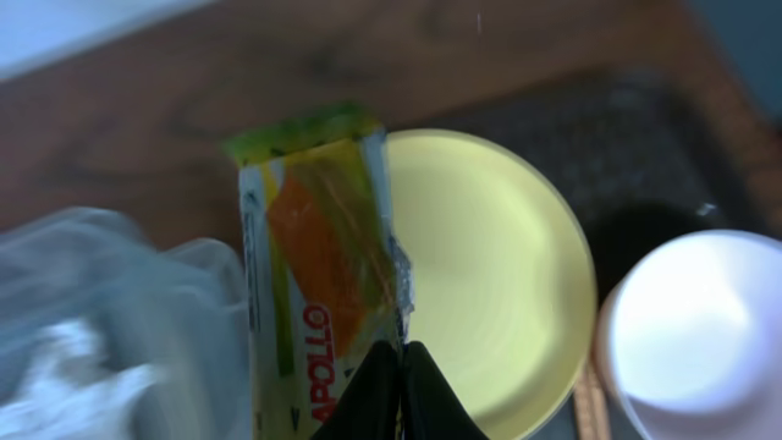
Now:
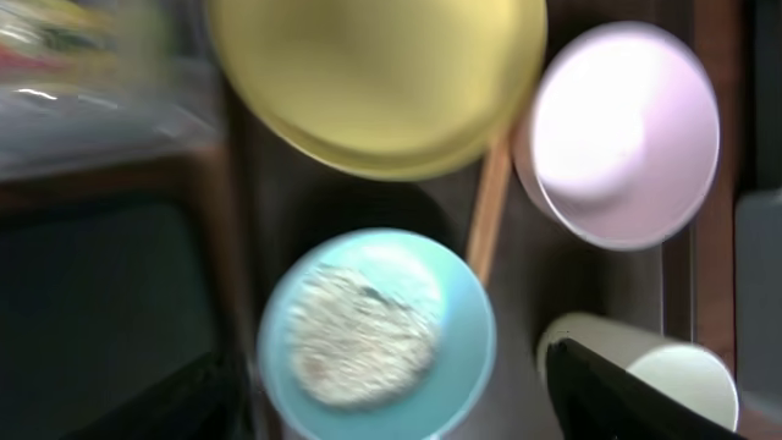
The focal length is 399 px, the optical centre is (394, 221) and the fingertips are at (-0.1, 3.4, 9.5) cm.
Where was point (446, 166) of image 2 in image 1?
[540, 424]
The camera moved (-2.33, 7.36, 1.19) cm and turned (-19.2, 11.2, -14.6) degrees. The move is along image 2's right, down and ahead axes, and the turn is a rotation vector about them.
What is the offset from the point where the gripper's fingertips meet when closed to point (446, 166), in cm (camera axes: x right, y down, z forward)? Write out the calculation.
In image 1: (540, 424)
Lens distortion: small
Corrected for the turn = (540, 424) rotated by (19.2, -11.2, 14.6) degrees = (414, 288)
Parallax in y = 288 - 166 = 122 px
Pixels from centre = 288 - 221 = 67 px
Depth = (focal length · move down - pixels from centre · move ahead) / parallax = (399 · 7.36 - 67 · 1.19) / 122 = (2936.64 - 79.73) / 122 = 2856.91 / 122 = 23.4 cm
Right of the camera = (x - centre x) · depth / focal length = (446 - 394) · 23.4 / 399 = 3.0 cm
Down from the camera = (y - centre y) · depth / focal length = (166 - 221) · 23.4 / 399 = -3.2 cm
Offset = (right, down, depth) - fingertips = (3.0, -3.2, 23.4) - (-0.1, 3.4, 9.5) = (3.1, -6.6, 13.9) cm
If I closed now, would that point be between the fingertips? no
